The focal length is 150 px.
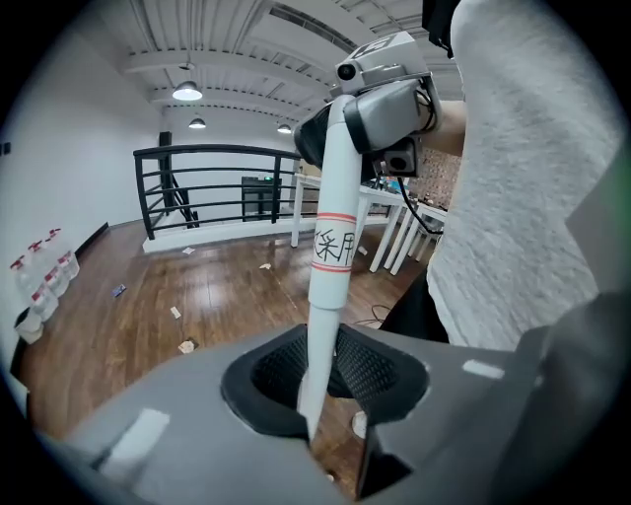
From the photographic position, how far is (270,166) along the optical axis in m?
6.256

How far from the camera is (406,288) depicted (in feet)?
4.403

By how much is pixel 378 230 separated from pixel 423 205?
1685mm

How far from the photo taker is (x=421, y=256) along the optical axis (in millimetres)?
2080

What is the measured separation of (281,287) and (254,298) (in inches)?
8.53

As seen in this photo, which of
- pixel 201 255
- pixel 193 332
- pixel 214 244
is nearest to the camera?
pixel 193 332

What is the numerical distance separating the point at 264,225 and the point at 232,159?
558.3 centimetres

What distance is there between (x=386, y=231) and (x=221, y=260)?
151.0 cm

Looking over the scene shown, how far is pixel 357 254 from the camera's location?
1.763 metres

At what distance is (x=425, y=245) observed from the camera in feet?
5.949

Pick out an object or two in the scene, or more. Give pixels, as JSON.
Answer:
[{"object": "white broom handle", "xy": [330, 247]}]

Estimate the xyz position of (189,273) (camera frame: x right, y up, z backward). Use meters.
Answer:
(-1.040, -0.190, -0.971)

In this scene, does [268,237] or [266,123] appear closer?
[268,237]

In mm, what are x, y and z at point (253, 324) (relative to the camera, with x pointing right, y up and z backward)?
(-386, -443, -786)

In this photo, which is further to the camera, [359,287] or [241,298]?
[359,287]

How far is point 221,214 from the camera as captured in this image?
5.840 metres

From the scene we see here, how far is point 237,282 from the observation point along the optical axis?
103.3 cm

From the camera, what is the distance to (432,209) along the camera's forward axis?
3.500 feet
